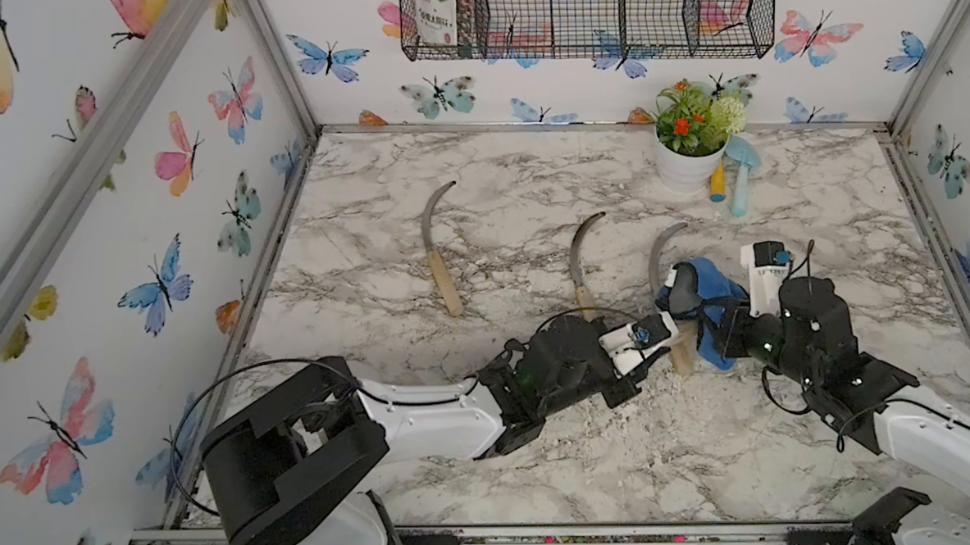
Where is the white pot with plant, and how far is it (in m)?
(693, 131), 1.027 m
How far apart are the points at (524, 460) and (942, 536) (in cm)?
48.9
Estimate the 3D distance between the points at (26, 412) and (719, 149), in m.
0.962
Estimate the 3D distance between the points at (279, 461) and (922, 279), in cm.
96.6
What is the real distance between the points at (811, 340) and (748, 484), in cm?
29.0
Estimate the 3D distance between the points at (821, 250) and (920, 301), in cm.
16.5
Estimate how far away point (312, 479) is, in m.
0.435
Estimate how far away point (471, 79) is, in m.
1.197
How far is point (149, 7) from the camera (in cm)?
82.6
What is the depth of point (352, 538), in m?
0.583
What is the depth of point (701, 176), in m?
1.106
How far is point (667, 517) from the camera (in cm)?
79.2
